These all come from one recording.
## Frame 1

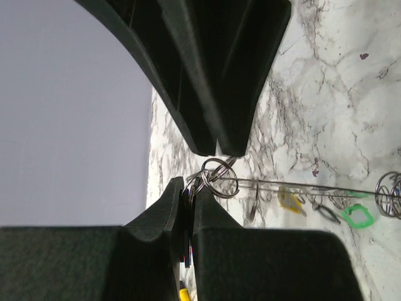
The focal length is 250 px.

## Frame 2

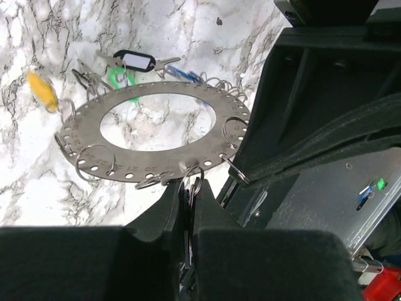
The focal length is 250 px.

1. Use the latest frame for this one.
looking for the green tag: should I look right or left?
left
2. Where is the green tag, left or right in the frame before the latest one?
right
